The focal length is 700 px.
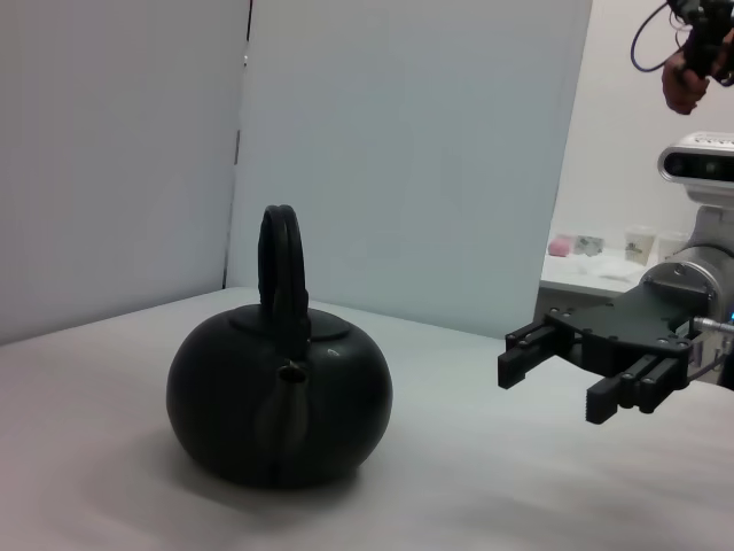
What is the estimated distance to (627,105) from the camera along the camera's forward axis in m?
1.736

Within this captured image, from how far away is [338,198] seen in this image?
0.863 meters

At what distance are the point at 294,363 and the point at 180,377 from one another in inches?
2.76

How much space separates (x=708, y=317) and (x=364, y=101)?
1.743ft

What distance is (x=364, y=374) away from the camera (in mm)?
385

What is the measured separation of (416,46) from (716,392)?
48.7 centimetres

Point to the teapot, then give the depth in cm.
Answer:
[279, 398], 35.0 cm

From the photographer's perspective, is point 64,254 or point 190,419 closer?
point 190,419

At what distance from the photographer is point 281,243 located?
365 millimetres

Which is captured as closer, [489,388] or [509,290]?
[489,388]

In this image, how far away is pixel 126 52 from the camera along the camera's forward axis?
26.15 inches

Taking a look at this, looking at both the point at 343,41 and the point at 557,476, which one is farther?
the point at 343,41

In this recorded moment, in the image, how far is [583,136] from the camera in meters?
1.773

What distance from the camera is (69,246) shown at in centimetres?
64.3

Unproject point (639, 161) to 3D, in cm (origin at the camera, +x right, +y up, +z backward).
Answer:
(69.1, 28.9, -174.0)

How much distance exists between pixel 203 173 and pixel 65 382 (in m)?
0.369

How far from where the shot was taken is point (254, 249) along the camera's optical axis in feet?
2.995

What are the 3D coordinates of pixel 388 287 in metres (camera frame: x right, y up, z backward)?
(0.036, -0.012, -0.870)
